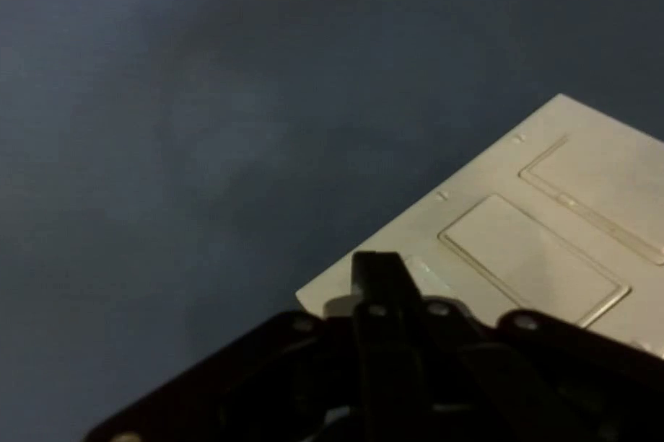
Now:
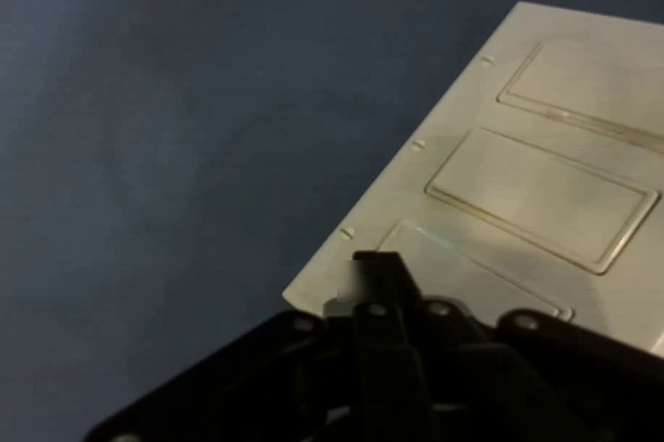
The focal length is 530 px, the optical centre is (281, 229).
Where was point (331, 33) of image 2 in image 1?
[390, 77]
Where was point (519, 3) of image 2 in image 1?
[558, 95]
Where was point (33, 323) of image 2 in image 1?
[67, 264]
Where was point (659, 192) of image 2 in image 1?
[630, 287]
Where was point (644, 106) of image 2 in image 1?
[638, 213]
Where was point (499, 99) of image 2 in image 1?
[520, 174]
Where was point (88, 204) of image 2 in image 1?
[138, 172]
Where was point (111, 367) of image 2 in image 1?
[130, 319]
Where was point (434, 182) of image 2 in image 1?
[447, 231]
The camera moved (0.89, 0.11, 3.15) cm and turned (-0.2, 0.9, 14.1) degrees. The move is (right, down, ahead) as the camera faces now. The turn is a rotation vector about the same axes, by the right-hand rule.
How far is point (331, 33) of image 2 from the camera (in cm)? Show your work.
Same point in image 1: (390, 77)
Lens distortion: small
Corrected for the turn = (390, 77) rotated by (0.2, -0.9, -14.1) degrees = (341, 54)
Shift in y = 54 − 33 = 21 px
Pixels from centre = 54 − 229 = -175 px
Depth = (focal length × move down − pixels from centre × move ahead) ÷ shift = (530 × 0.11 − (-175) × 3.15) ÷ 21 = (58.3 − (-551.25)) ÷ 21 = 609.55 ÷ 21 = 29.0 cm
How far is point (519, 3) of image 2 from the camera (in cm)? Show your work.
Same point in image 1: (558, 95)
Lens distortion: small
Corrected for the turn = (558, 95) rotated by (0.2, -0.9, -14.1) degrees = (507, 32)
Shift in y = 32 − 3 = 29 px
Pixels from centre = 32 − 229 = -197 px
Depth = (focal length × move down − pixels from centre × move ahead) ÷ shift = (530 × 0.11 − (-197) × 3.15) ÷ 29 = (58.3 − (-620.55)) ÷ 29 = 678.85 ÷ 29 = 23.4 cm
